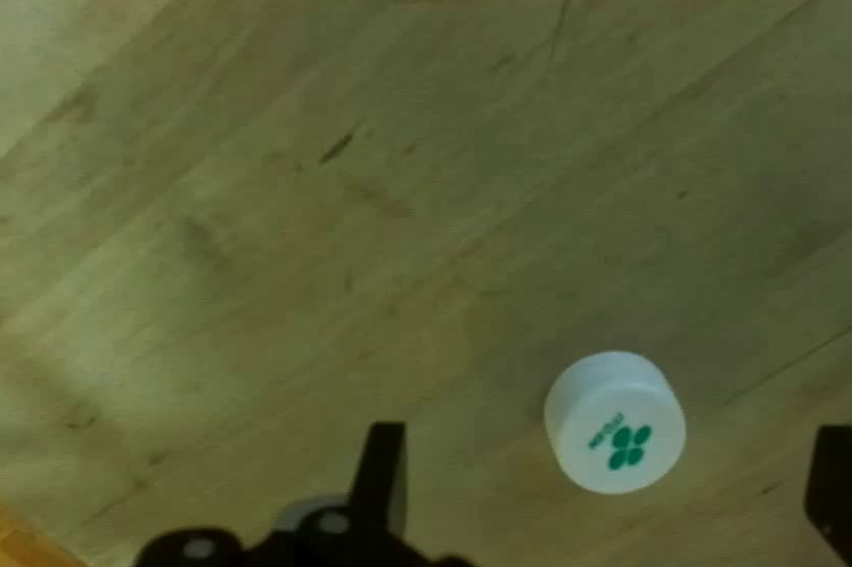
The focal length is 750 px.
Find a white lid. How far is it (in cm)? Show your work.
Position in the image: (614, 419)
Edges: (588, 357), (640, 488)
Span in pixels = sqrt((640 - 588)^2 + (488 - 357)^2) = 141 px
Real span: about 3.2 cm
Distance = focal length * real span / span in pixels = 750 * 3.2 / 141 = 17.0 cm
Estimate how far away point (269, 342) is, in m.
0.168
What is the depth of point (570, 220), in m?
0.159
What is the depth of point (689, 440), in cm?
18.6
